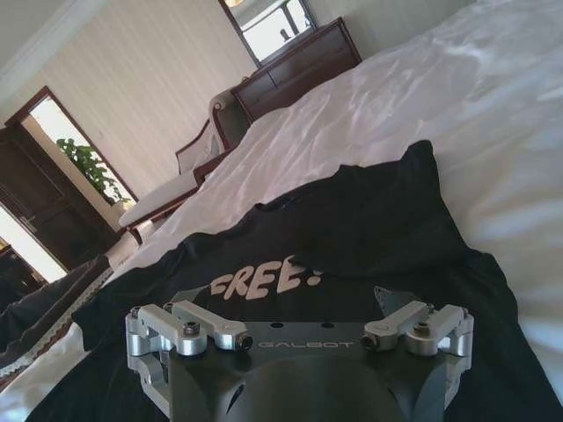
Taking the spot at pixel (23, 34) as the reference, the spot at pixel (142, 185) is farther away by 0.91 meters.
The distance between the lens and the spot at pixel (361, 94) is 0.97 meters.
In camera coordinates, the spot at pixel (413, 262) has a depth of 0.28 meters.
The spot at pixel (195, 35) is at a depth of 3.46 meters.
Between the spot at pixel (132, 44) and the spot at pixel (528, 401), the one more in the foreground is the spot at pixel (528, 401).
